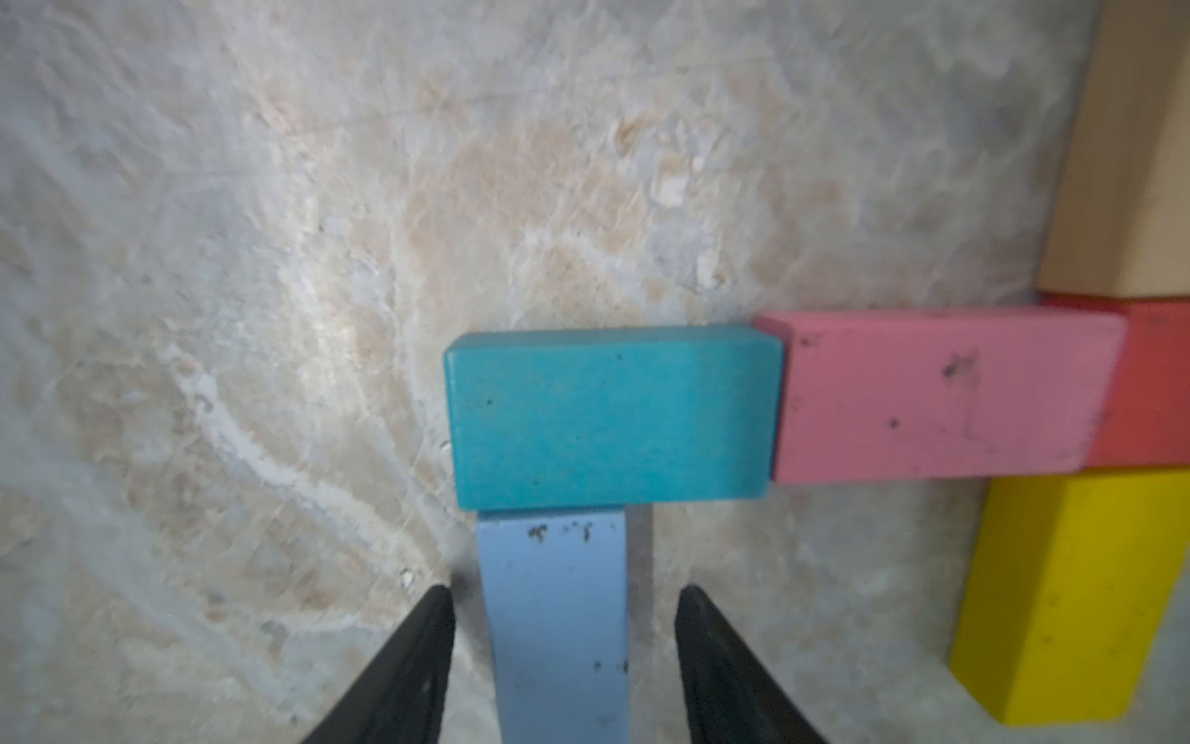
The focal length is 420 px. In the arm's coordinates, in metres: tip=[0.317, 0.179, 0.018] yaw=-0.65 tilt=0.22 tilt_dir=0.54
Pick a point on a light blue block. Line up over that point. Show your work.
Light blue block: pixel (553, 645)
Going straight down, the gripper lands at: (571, 609)
Error right in the image ≈ -0.005 m
Error up in the image ≈ 0.002 m
Image right, in the arm's axes = (cos(yaw), sin(yaw)) = (cos(-0.65), sin(-0.65)) = (0.796, -0.605)
Image up, in the arm's axes = (-sin(yaw), cos(yaw)) = (0.605, 0.796)
Move = error right · image right + error up · image up = -0.005 · (0.796, -0.605) + 0.002 · (0.605, 0.796) = (-0.003, 0.005) m
New position = tip + move = (0.317, 0.179) + (-0.003, 0.005) = (0.314, 0.184) m
Distance to move = √((-0.003)² + 0.005²) = 0.006 m
Lined up to begin with (within 0.02 m)? 0.006 < 0.02, so yes
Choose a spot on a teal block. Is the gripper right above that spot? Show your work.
Teal block: pixel (612, 418)
Going straight down, the gripper lands at: (571, 609)
Error right in the image ≈ 0.006 m
Error up in the image ≈ 0.047 m
Image right, in the arm's axes = (cos(yaw), sin(yaw)) = (cos(-0.65), sin(-0.65)) = (0.796, -0.605)
Image up, in the arm's axes = (-sin(yaw), cos(yaw)) = (0.605, 0.796)
Move = error right · image right + error up · image up = 0.006 · (0.796, -0.605) + 0.047 · (0.605, 0.796) = (0.033, 0.034) m
New position = tip + move = (0.317, 0.179) + (0.033, 0.034) = (0.350, 0.213) m
Distance to move = √(0.033² + 0.034²) = 0.047 m
Lined up (within 0.02 m)? 0.047 ≥ 0.02, so no
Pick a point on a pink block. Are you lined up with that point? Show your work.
Pink block: pixel (933, 392)
Going straight down, the gripper lands at: (571, 609)
Error right in the image ≈ 0.065 m
Error up in the image ≈ 0.050 m
Image right, in the arm's axes = (cos(yaw), sin(yaw)) = (cos(-0.65), sin(-0.65)) = (0.796, -0.605)
Image up, in the arm's axes = (-sin(yaw), cos(yaw)) = (0.605, 0.796)
Move = error right · image right + error up · image up = 0.065 · (0.796, -0.605) + 0.050 · (0.605, 0.796) = (0.082, 0.000) m
New position = tip + move = (0.317, 0.179) + (0.082, 0.000) = (0.399, 0.179) m
Distance to move = √(0.082² + 0.000²) = 0.082 m
Lined up (within 0.02 m)? 0.082 ≥ 0.02, so no
